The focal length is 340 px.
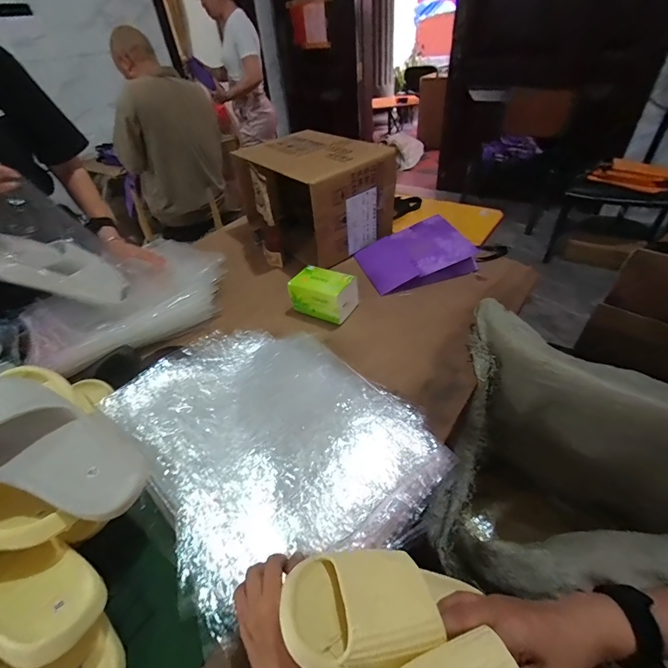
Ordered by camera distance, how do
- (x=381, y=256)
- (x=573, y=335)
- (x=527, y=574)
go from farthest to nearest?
(x=573, y=335), (x=381, y=256), (x=527, y=574)

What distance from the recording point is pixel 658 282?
1.045 metres

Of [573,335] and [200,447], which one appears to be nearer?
[200,447]

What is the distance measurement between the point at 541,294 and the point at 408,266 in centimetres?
112.5

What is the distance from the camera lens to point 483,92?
211.5 centimetres

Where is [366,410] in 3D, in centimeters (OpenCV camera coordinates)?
(5.3, 12.6, 56.8)

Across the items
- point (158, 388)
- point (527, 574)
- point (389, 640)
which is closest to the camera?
point (389, 640)

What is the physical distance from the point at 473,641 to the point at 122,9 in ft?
9.393

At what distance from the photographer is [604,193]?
1440 mm

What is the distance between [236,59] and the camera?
5.826ft

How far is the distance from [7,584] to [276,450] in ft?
1.047

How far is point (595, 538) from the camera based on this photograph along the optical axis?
0.489 metres

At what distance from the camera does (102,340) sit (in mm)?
705

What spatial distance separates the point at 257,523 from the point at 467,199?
252.9 cm

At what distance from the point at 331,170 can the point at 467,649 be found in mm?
808

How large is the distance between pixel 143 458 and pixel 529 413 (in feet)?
2.081

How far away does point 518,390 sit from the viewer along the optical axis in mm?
604

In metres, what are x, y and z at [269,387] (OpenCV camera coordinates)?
(-0.114, 0.095, 0.609)

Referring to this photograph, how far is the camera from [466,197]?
7.876ft

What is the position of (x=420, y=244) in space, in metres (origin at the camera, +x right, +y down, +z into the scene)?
(0.218, -0.228, 0.873)

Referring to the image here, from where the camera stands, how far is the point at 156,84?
1.328 m

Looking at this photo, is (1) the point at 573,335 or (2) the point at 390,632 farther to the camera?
(1) the point at 573,335

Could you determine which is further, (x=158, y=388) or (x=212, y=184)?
(x=212, y=184)
